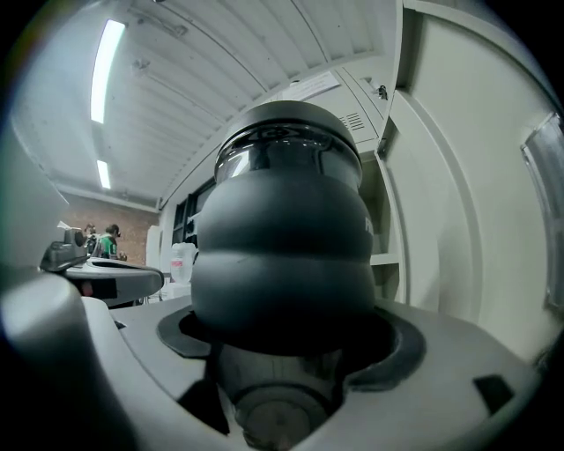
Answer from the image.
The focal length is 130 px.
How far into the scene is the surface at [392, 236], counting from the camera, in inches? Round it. Roughly 12in from the viewpoint.
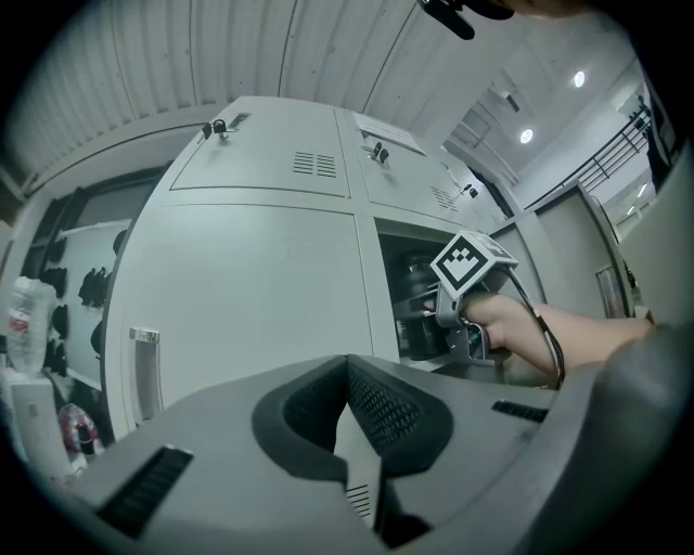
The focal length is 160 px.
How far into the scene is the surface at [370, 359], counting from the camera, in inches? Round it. Roughly 4in from the viewpoint.
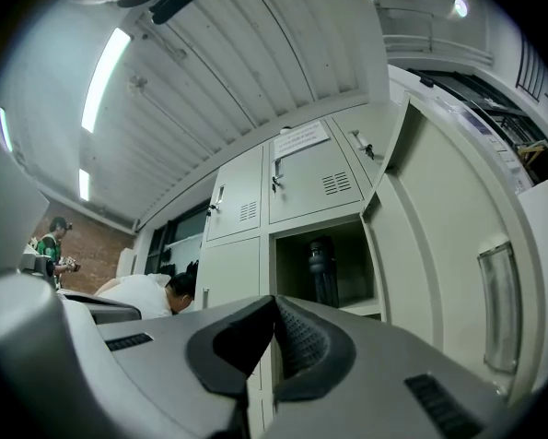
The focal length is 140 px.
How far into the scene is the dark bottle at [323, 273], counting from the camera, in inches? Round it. Roughly 14in from the viewpoint.
